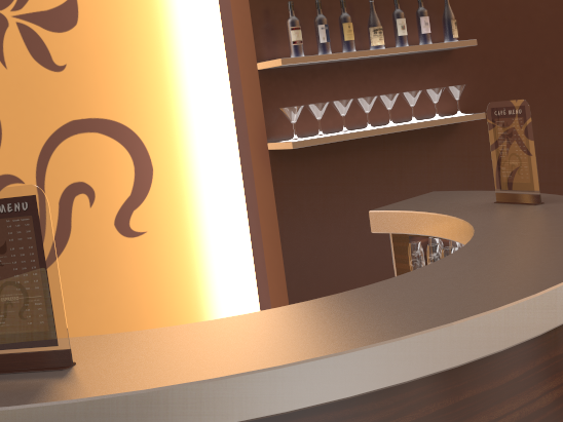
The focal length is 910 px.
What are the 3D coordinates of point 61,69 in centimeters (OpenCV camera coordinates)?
(-116, -75, 492)

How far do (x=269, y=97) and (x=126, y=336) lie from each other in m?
2.65

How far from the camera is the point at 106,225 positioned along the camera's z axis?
16.7ft

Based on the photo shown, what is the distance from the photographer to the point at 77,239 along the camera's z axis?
197 inches

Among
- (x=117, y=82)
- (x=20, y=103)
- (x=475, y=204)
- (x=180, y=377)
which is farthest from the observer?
(x=117, y=82)

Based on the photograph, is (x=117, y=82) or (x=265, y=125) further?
(x=117, y=82)

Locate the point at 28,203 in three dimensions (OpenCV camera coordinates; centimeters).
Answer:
(-56, -2, 209)

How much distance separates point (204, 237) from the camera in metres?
5.48

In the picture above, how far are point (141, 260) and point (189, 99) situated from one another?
974 millimetres

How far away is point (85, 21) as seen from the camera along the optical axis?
499 cm

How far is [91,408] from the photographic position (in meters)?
1.86

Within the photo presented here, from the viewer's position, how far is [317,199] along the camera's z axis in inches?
196

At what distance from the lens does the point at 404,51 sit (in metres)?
4.88

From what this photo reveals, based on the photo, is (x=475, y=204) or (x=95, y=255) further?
(x=95, y=255)

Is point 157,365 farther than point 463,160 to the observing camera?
No

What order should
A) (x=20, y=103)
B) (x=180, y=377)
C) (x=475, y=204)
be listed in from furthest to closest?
(x=20, y=103)
(x=475, y=204)
(x=180, y=377)

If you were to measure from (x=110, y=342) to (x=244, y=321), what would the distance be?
32cm

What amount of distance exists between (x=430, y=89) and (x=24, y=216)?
3.36m

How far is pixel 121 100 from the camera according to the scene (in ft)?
16.8

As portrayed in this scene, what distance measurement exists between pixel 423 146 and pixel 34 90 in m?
2.15

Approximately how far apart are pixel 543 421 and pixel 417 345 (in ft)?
1.65

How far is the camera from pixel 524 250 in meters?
2.65

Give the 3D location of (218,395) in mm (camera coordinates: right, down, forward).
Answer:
(-122, 365, 1863)
